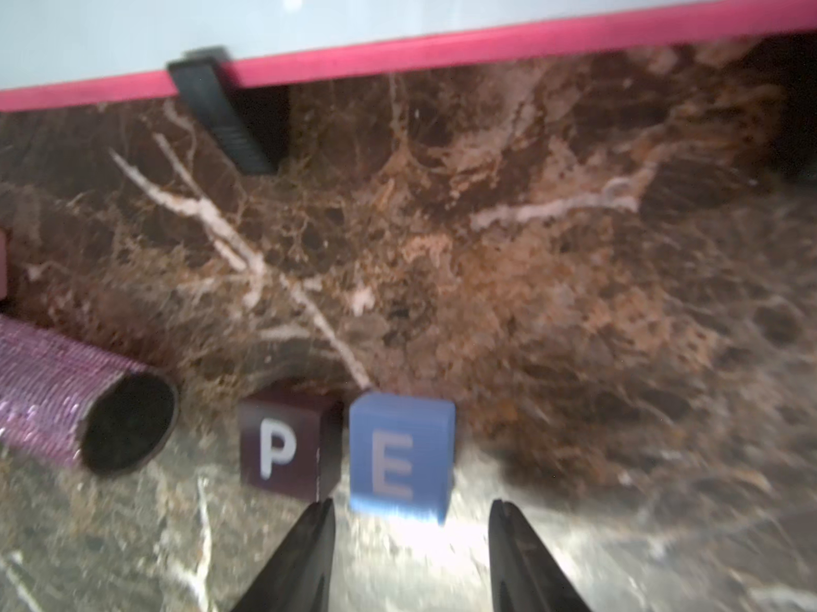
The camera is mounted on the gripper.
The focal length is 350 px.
- Is the block seen at column 401, row 438's width bigger than 7 centimeters? Answer yes or no.
- No
- I want to know how far the glittery purple tube seen at column 64, row 399 is from the camera. Report lengths in cm.
- Close to 11.5 centimeters.
